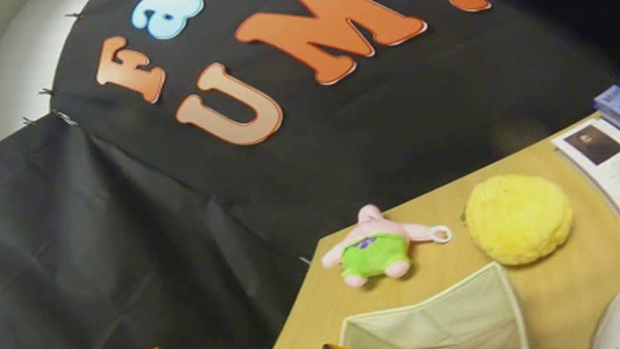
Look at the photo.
- What's the range from the camera to the spot at pixel (391, 342)?
A) 306 millimeters
B) 687 millimeters
C) 1028 millimeters
D) 459 millimeters
- A
- If you measured straight from the spot at pixel (39, 171) to the spot at pixel (391, 342) with a ruler, what would you get?
A) 386 millimeters
B) 630 millimeters
C) 1030 millimeters
D) 1684 millimeters
- C
- Which one is deeper in the image, the spot at pixel (354, 58) or the spot at pixel (381, 170)?
A) the spot at pixel (354, 58)
B) the spot at pixel (381, 170)
- B
- how far away is the spot at pixel (25, 133) from the camera in this shot
A) 413 millimeters
B) 151 millimeters
C) 250 millimeters
D) 682 millimeters
- D
- Does the spot at pixel (421, 257) appear closer to the camera than the spot at pixel (39, 171) in this picture?
A) No
B) Yes
- B
- What distance separates the spot at pixel (125, 55) from the camera?
A) 1856 millimeters
B) 3004 millimeters
C) 708 millimeters
D) 1146 millimeters
- C
- In three-dimensional space, how far apart are the spot at pixel (421, 257) and the spot at pixel (354, 58)?
A) 1016 millimeters
B) 704 millimeters
C) 488 millimeters
D) 338 millimeters
- C
